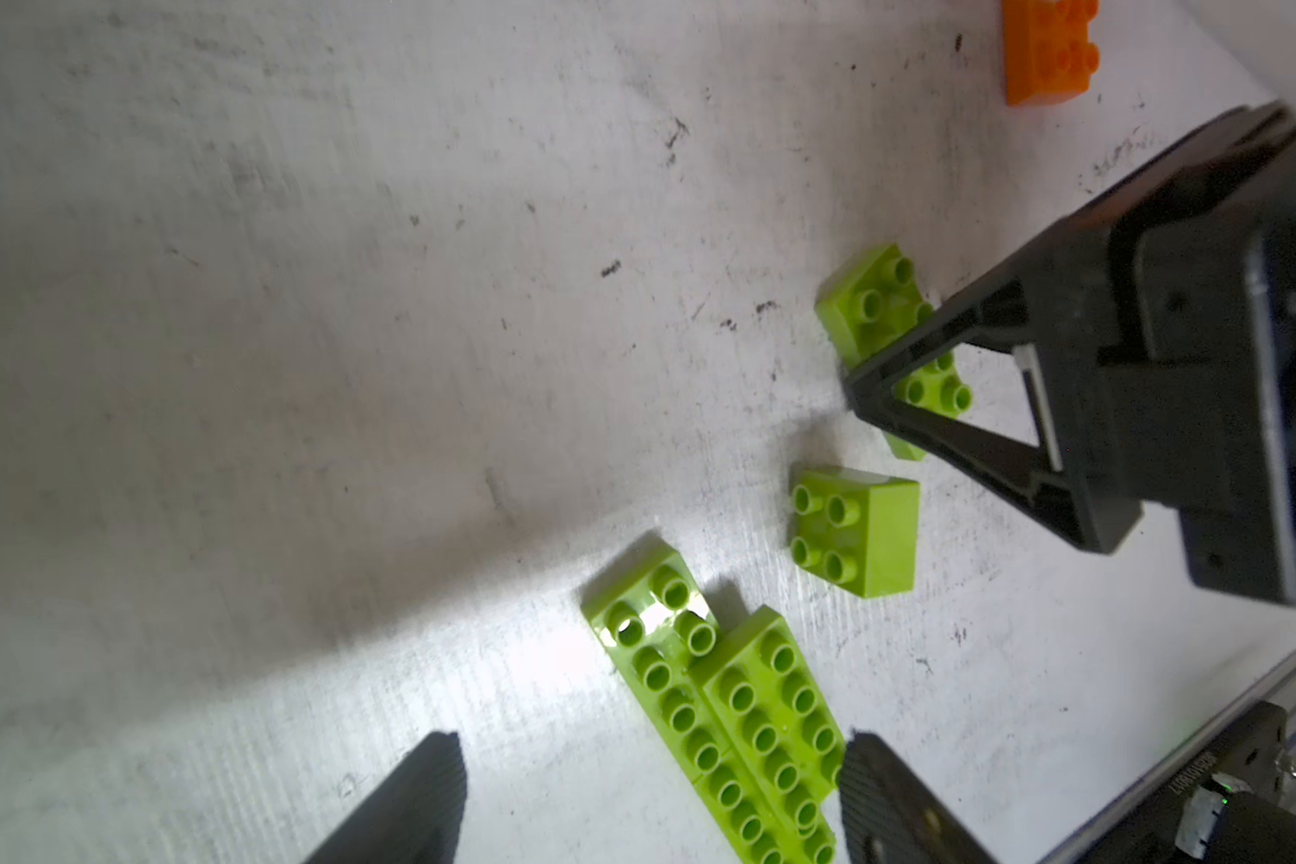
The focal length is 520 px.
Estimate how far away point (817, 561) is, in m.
0.165
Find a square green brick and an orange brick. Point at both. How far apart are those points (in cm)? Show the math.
Square green brick: at (857, 533), depth ≈ 15.0 cm
Orange brick: at (1048, 47), depth ≈ 17.9 cm
Offset across the image ≈ 17.1 cm
Depth offset = 17.9 − 15.0 = 2.9 cm
Total distance = √(offset across the image² + depth offset²) = √(17.1² + 2.9²) = 17.3 cm
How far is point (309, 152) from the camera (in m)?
0.113
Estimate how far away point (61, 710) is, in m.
0.108
